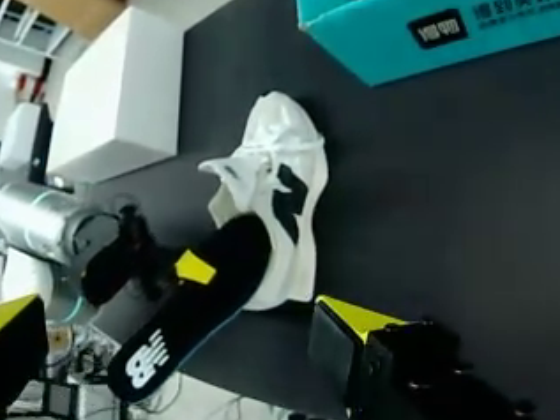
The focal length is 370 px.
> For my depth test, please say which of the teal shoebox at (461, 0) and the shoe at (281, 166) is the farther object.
The shoe
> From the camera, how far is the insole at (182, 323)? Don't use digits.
Thirty-five centimetres
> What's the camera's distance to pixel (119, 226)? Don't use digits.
Forty-one centimetres
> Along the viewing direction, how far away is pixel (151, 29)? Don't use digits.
Sixty-seven centimetres
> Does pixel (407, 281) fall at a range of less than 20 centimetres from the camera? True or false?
False
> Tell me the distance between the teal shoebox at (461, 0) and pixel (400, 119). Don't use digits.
Seventeen centimetres
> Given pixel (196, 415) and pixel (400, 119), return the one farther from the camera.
Pixel (196, 415)
